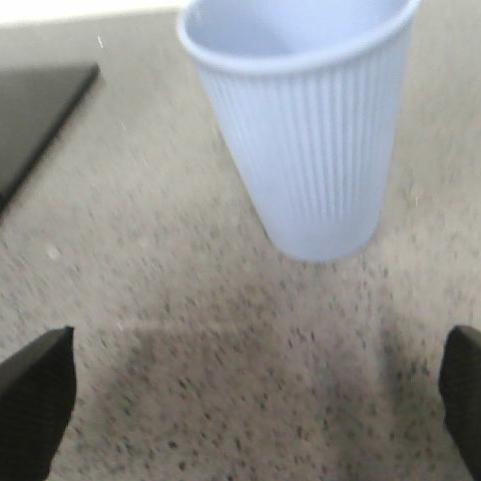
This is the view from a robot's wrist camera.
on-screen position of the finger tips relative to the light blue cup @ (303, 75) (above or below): Below
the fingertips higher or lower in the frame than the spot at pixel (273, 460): Higher
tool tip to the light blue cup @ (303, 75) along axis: 5.3 centimeters
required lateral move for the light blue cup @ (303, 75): Right
